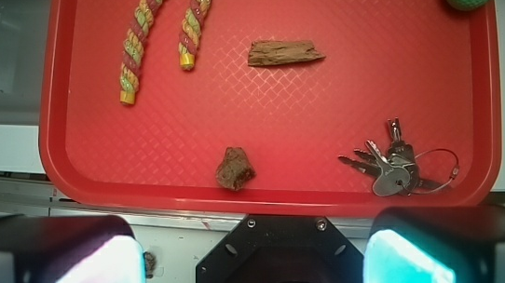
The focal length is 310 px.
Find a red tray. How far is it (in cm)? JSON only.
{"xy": [369, 1], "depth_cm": 29.3}
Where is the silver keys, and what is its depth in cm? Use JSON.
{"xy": [388, 166], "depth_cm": 26.6}
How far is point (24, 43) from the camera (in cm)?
30.4
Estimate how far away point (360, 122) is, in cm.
28.3
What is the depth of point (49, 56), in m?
0.285
